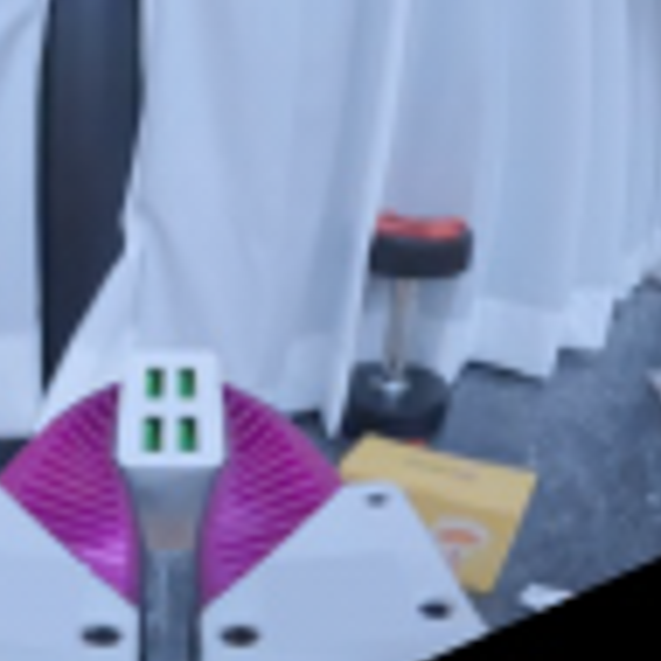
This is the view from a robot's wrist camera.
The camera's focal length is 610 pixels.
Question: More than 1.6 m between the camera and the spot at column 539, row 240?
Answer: No

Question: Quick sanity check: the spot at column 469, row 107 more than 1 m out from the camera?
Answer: No

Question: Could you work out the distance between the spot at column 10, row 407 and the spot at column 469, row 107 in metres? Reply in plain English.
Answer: It's about 0.644 m.

